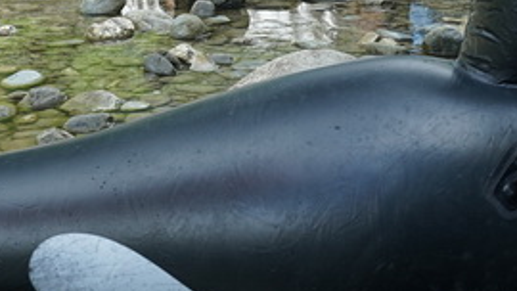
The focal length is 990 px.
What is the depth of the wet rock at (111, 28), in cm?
608.0
